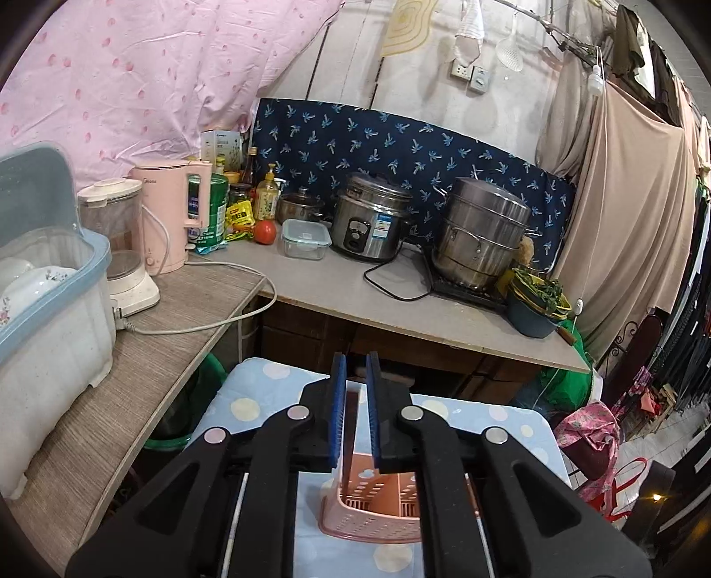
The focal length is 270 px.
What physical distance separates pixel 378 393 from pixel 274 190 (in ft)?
3.189

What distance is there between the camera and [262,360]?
48.6 cm

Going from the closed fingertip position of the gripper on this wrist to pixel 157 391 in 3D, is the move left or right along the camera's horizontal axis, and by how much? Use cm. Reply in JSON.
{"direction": "left", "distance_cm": 27.0}

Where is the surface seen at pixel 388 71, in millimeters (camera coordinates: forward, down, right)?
(899, -932, 137)

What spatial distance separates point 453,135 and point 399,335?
79.3 centimetres

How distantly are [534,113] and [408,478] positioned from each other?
1453 mm

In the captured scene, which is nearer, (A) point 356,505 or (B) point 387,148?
(A) point 356,505

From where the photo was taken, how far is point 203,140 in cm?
76.5

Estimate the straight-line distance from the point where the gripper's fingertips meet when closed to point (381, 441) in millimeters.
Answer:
63

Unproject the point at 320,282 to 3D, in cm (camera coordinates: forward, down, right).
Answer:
(71.5, -1.7, -9.5)

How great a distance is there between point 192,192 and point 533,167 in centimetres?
124.9

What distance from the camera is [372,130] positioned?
941 mm

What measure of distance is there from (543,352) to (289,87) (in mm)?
1423

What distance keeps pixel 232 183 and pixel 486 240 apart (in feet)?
2.820

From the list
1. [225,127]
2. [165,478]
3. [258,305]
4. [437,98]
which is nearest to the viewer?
[165,478]

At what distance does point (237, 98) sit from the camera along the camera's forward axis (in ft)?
2.468

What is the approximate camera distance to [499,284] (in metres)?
0.853

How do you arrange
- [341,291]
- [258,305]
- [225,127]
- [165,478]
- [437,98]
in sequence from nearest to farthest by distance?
[165,478] → [258,305] → [341,291] → [225,127] → [437,98]

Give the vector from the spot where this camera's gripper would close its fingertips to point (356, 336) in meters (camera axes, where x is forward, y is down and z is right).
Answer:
(0.633, 0.101, 0.001)

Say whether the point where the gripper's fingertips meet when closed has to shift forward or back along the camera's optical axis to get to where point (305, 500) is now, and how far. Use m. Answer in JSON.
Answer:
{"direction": "forward", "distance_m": 0.143}

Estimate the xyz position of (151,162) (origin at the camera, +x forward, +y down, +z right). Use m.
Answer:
(0.408, -0.264, -0.429)

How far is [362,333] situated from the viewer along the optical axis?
0.755m

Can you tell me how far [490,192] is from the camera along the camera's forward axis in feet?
2.235

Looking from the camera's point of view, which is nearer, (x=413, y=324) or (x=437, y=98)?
(x=413, y=324)

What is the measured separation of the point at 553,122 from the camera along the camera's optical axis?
842mm

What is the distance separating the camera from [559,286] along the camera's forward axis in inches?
26.11

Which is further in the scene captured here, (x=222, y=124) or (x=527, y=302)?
(x=222, y=124)
